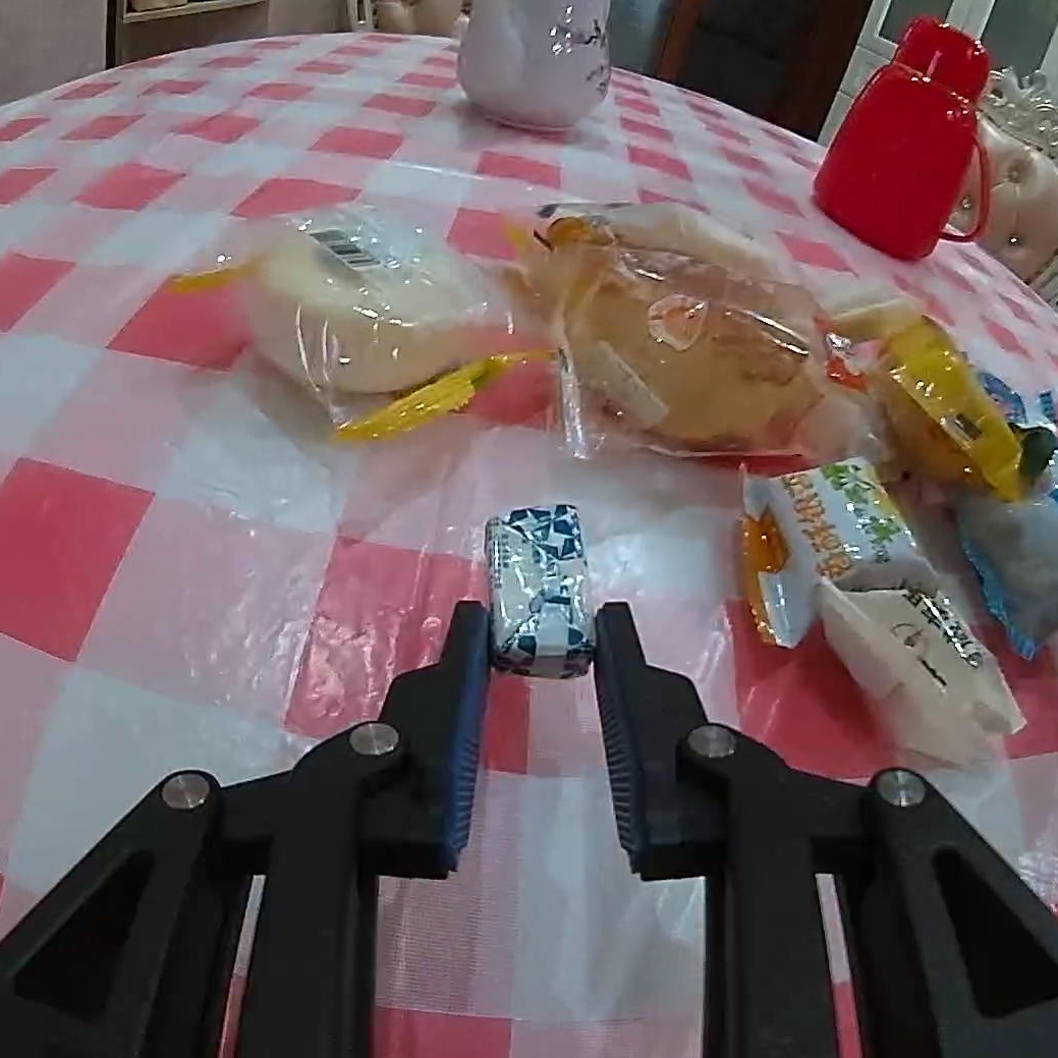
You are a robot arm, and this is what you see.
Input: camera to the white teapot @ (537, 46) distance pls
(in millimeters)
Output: 382 mm
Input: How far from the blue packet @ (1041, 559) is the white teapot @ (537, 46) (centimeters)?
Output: 43.4 cm
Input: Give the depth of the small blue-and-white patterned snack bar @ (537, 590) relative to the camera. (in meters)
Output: 0.119 m
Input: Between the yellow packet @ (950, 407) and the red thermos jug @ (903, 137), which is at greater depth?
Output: the red thermos jug
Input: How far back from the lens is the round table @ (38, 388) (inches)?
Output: 6.3 in
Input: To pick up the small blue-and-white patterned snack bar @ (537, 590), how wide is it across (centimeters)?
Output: 1.9 cm
